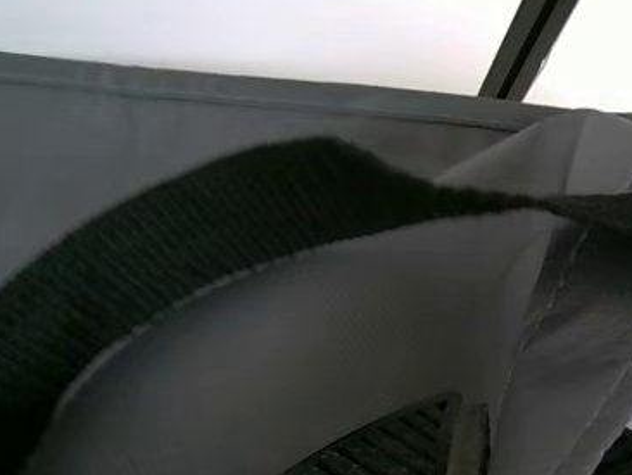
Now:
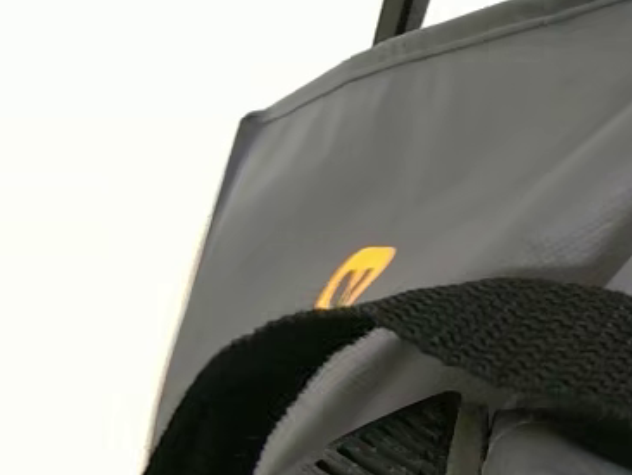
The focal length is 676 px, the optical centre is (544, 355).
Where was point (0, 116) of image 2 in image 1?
[55, 27]
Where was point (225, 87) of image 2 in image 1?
[338, 27]
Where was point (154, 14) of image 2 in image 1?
out of view
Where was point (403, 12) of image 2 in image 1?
out of view
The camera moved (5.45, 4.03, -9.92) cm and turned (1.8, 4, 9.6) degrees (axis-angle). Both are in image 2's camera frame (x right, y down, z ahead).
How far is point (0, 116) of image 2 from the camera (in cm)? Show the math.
Same point in image 1: (55, 27)
Lens distortion: too large to triangulate
Depth by eye ≈ 38.0 cm
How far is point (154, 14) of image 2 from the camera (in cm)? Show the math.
Same point in image 1: out of view, so can't triangulate
Depth by eye ≈ 38.5 cm
